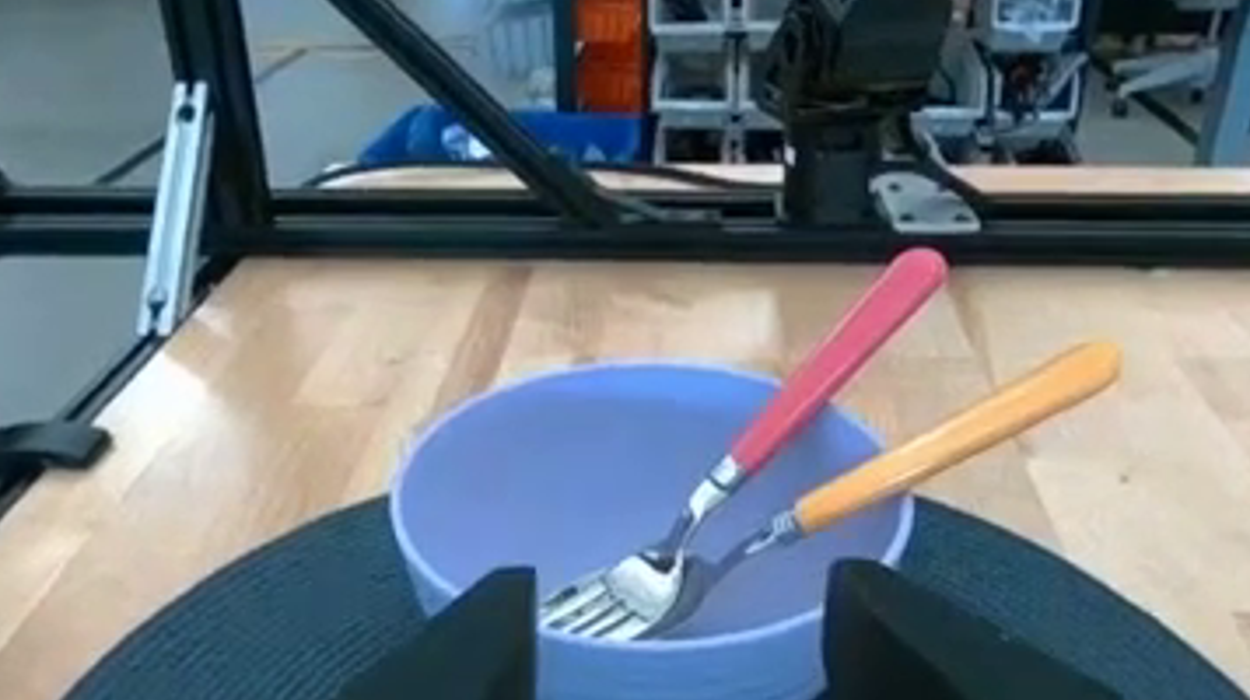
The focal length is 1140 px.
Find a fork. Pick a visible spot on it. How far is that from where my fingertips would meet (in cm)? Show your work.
Where the fingertips would meet: pixel (678, 607), depth: about 10.9 cm
Fork: pixel (646, 575), depth: about 35.9 cm
Ahead = object depth - fingertip depth = 35.9 - 10.9 = 25.0 cm
Right of the fingertips: about 1.4 cm
Down from the fingertips: about 3.3 cm
Total distance = sqrt(ahead^2 + right^2 + down^2) = sqrt(25.0^2 + 1.4^2 + 3.3^2) = 25.3 cm
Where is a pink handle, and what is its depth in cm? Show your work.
Position in the image: (908, 281)
Edge pixels: (736, 462), (937, 252)
Apparent size = sqrt((937 - 736)^2 + (462 - 252)^2) = 291 px
Actual size: about 9.1 cm
Distance = focal length * actual size / apparent size = 1140 * 9.1 / 291 = 35.6 cm
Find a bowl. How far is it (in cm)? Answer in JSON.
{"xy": [544, 481], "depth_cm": 38.6}
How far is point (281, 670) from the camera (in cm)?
37.0
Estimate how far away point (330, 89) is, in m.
3.809
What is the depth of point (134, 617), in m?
0.401
